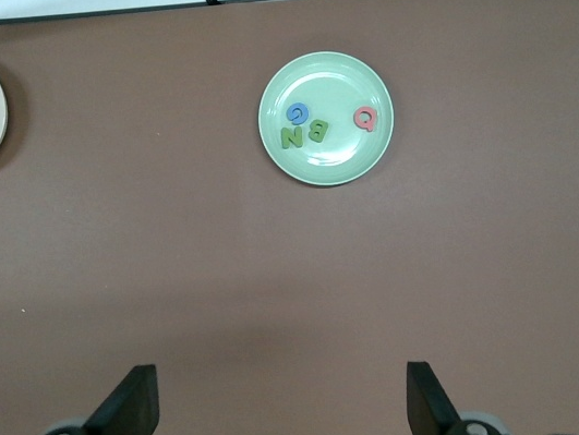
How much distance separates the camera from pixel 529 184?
61.3 cm

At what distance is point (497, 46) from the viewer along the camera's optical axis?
622mm

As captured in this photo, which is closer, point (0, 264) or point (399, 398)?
point (399, 398)

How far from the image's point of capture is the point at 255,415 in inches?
24.95

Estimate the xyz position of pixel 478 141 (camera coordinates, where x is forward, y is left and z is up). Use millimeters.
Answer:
(620, -284, 115)

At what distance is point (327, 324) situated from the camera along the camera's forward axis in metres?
0.629

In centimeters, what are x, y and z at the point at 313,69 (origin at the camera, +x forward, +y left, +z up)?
(62.7, -3.6, 22.1)

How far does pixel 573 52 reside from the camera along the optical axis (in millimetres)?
613

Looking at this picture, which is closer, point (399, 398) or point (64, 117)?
point (399, 398)

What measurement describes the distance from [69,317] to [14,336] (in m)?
0.090

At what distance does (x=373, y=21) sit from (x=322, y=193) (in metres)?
0.276

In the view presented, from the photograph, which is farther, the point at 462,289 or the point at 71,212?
the point at 71,212

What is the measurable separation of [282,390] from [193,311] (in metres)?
0.180

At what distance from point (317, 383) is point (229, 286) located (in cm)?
19.6

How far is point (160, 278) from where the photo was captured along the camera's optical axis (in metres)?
0.649

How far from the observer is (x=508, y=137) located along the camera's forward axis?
24.30 inches

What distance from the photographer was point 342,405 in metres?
0.625

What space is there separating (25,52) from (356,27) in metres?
0.515

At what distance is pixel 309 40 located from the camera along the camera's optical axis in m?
0.642

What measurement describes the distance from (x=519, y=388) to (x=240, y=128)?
57.2cm

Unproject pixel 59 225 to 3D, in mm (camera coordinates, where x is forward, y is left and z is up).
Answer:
(662, 353, -12)
